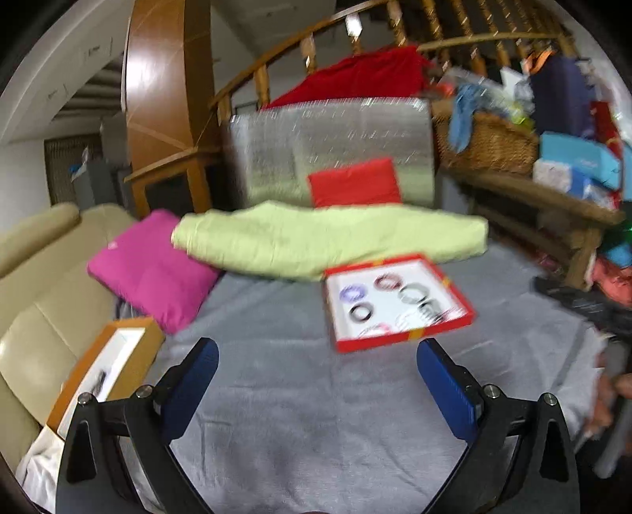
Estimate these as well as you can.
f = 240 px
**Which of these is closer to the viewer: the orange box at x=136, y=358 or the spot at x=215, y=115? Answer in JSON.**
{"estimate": "orange box at x=136, y=358"}

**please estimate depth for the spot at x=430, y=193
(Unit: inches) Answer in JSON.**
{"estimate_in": 42.5}

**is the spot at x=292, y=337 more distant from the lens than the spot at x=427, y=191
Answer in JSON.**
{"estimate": false}

